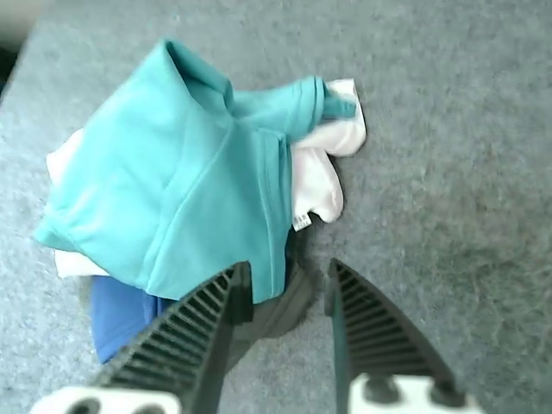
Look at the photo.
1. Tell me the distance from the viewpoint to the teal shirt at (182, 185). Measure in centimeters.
21.9 cm
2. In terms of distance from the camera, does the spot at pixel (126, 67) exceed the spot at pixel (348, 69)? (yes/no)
yes
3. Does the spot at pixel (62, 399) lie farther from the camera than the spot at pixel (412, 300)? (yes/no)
no
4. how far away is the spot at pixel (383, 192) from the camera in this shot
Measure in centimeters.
28.8 cm
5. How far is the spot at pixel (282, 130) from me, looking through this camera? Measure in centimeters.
24.8 cm
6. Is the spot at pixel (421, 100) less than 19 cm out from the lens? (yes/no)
no
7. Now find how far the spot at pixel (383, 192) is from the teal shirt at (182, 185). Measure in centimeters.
14.9 cm
